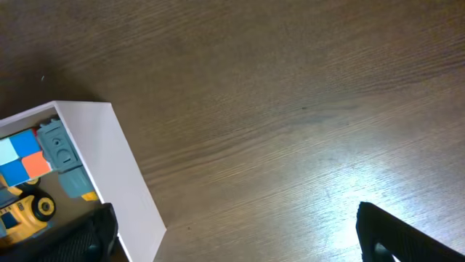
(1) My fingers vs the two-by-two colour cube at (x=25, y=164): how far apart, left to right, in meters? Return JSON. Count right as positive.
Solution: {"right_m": -0.223}
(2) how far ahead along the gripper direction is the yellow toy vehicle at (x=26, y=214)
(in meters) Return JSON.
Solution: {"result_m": 0.134}
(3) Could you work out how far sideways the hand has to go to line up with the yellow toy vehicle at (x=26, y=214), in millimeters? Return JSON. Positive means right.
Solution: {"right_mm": -239}
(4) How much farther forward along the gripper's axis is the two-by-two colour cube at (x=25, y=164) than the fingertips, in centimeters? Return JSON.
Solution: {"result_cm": 14.0}
